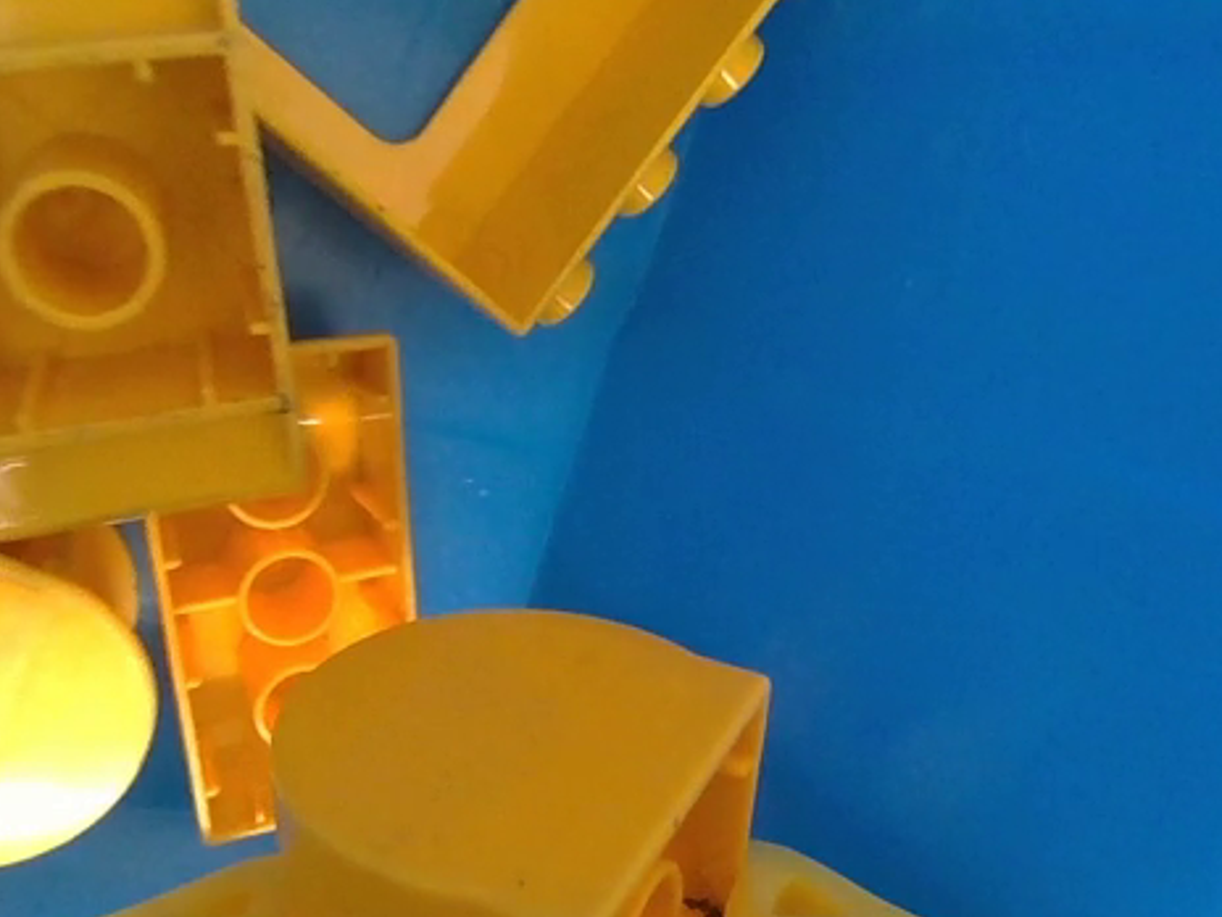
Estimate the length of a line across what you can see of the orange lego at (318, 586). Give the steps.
True size ≈ 3.2 cm
Endpoints: (158, 598), (413, 579)
Size in pixels = √((413 - 158)² + (598 - 579)²) = 256 px
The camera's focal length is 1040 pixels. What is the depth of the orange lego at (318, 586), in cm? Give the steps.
Distance = focal length · true size / size in pixels = 1040 · 3.2 / 256 = 13.0 cm
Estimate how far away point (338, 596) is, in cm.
13.5
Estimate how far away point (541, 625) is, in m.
0.089
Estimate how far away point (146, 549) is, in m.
0.140
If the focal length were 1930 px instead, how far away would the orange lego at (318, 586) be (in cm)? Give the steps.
Distance = focal length · true size / size in pixels = 1930 · 3.2 / 256 = 24.1 cm
